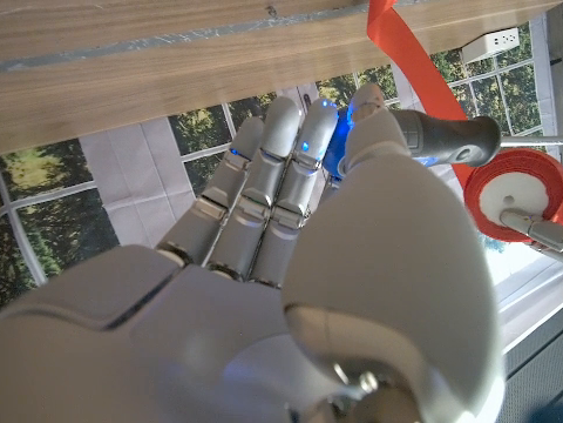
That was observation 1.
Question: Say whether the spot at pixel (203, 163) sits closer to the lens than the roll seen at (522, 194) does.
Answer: No.

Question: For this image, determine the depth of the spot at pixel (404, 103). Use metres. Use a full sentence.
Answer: The distance from the camera to the spot at pixel (404, 103) is 0.69 meters.

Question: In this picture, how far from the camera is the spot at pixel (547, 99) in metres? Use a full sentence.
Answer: From the lens, the spot at pixel (547, 99) is about 0.80 meters away.

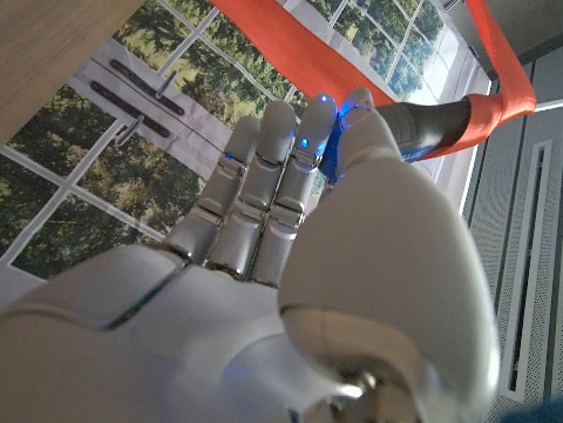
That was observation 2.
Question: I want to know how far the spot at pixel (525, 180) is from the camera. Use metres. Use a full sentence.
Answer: The depth of the spot at pixel (525, 180) is 1.32 meters.

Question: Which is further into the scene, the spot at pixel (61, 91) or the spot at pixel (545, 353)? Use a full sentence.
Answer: Between the spot at pixel (545, 353) and the spot at pixel (61, 91), the one that lies farther from the camera is the spot at pixel (545, 353).

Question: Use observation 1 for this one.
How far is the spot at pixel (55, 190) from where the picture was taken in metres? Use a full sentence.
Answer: From the look of it, the spot at pixel (55, 190) is 0.50 meters from the camera.

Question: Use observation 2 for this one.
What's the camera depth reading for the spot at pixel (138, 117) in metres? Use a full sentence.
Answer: The spot at pixel (138, 117) lies at roughly 0.45 meters from the camera.

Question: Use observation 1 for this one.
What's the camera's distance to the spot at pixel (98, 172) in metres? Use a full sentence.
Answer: From the look of it, the spot at pixel (98, 172) is 0.51 meters from the camera.

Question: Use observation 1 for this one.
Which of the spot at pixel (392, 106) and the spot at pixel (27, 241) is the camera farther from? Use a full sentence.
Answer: Given the spot at pixel (392, 106) and the spot at pixel (27, 241), the farther one from the lens is the spot at pixel (392, 106).

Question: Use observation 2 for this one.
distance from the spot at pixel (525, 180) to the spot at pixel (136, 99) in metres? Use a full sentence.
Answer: Taking depth into account, the spot at pixel (525, 180) and the spot at pixel (136, 99) are 1.79 meters apart.

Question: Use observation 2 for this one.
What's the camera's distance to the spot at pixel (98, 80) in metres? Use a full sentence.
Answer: The camera sees the spot at pixel (98, 80) at a depth of 0.44 meters.

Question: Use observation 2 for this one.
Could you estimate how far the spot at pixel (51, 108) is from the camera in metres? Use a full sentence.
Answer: From the look of it, the spot at pixel (51, 108) is 0.41 meters from the camera.

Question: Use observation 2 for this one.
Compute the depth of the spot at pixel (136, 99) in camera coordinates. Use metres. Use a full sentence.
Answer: The estimated depth of the spot at pixel (136, 99) from the camera is 0.45 meters.

